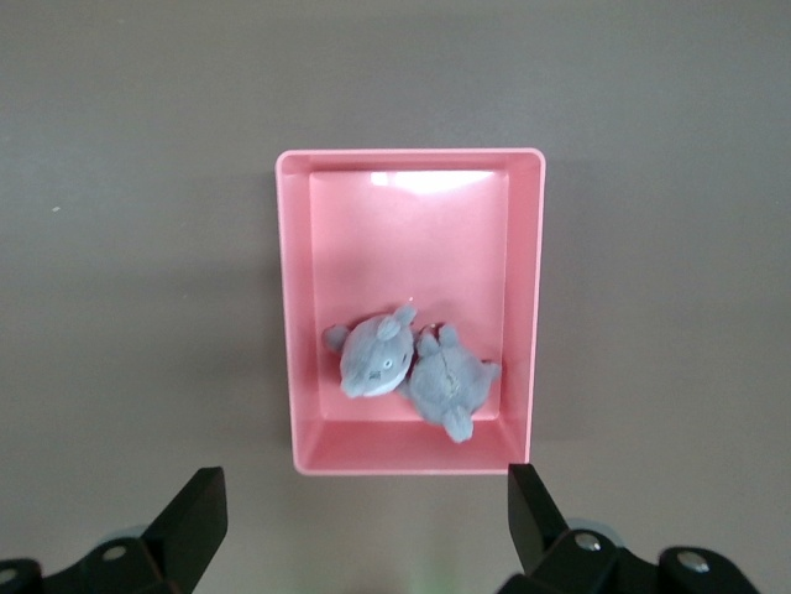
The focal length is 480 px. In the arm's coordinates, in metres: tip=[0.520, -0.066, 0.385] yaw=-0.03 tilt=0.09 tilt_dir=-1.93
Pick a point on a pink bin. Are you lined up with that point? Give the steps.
Pink bin: pixel (408, 235)
Going straight down, the gripper lands at: (395, 281)
Gap right in the image: about 0.014 m
Gap up in the image: about 0.052 m
Image right, in the arm's axes = (cos(yaw), sin(yaw)) = (cos(-0.03), sin(-0.03)) = (1.000, -0.030)
Image up, in the arm's axes = (-sin(yaw), cos(yaw)) = (0.030, 1.000)
Move = gap right * image right + gap up * image up = 0.014 * (1.000, -0.030) + 0.052 * (0.030, 1.000) = (0.016, 0.052) m
Goal = tip + move = (0.520, -0.066) + (0.016, 0.052) = (0.536, -0.014) m
Distance to move = sqrt(0.016^2 + 0.052^2) = 0.054 m
Lined up (within 0.02 m)? 0.054 >= 0.02, so no
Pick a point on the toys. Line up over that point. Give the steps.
Toys: pixel (375, 352)
Going straight down, the gripper lands at: (395, 281)
Gap right in the image: about -0.019 m
Gap up in the image: about -0.058 m
Image right, in the arm's axes = (cos(yaw), sin(yaw)) = (cos(-0.03), sin(-0.03)) = (1.000, -0.030)
Image up, in the arm's axes = (-sin(yaw), cos(yaw)) = (0.030, 1.000)
Move = gap right * image right + gap up * image up = -0.019 * (1.000, -0.030) + (-0.058) * (0.030, 1.000) = (-0.021, -0.057) m
Goal = tip + move = (0.520, -0.066) + (-0.021, -0.057) = (0.499, -0.123) m
Distance to move = sqrt((-0.021)^2 + (-0.057)^2) = 0.061 m
Lined up before moving (within 0.02 m)? 0.061 >= 0.02, so no
